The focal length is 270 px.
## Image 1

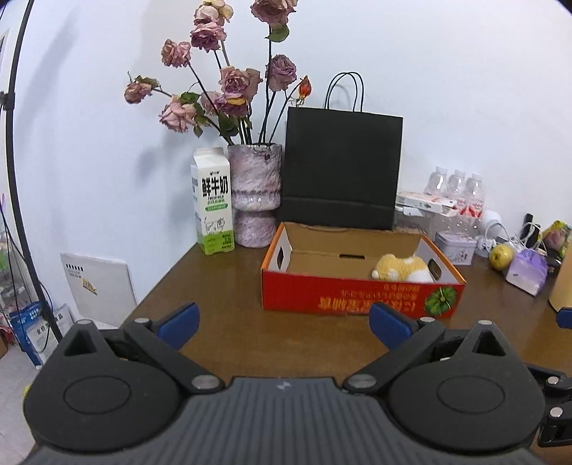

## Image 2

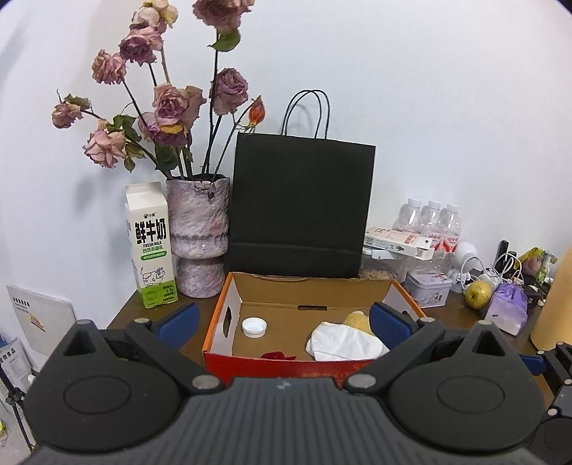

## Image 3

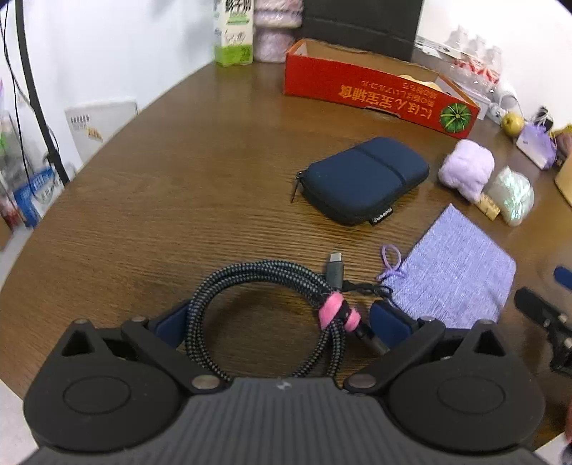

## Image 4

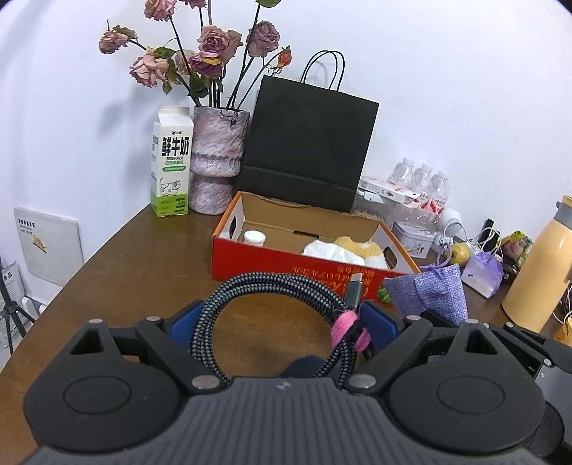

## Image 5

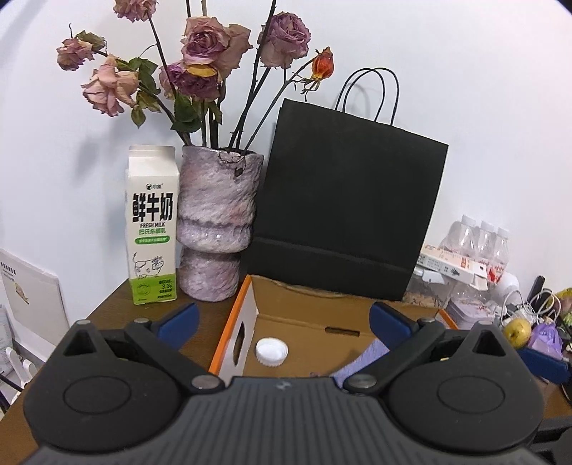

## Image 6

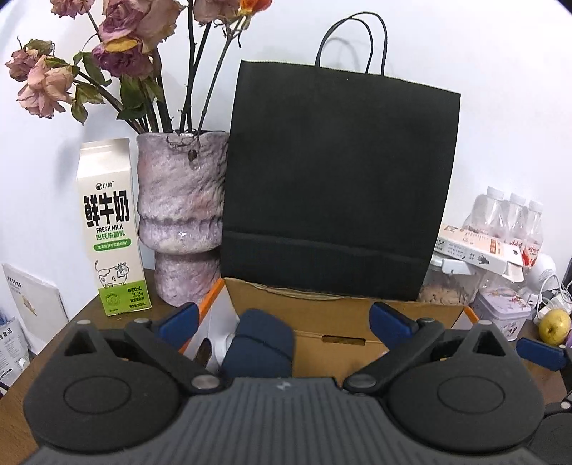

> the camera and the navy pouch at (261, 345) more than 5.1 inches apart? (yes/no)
Yes
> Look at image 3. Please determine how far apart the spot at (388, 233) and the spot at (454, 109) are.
11.7 inches
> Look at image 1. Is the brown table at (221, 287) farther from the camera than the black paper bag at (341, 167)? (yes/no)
No
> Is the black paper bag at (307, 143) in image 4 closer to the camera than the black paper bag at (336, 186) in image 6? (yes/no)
No
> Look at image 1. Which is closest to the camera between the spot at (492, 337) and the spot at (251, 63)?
The spot at (492, 337)
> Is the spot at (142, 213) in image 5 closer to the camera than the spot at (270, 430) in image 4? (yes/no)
No
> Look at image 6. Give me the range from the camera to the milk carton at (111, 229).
10.7 inches
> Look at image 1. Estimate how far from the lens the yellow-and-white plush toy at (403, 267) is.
17.4 inches
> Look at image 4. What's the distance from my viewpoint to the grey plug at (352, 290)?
5.9 inches
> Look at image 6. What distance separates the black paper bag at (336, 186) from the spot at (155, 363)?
9.6 inches
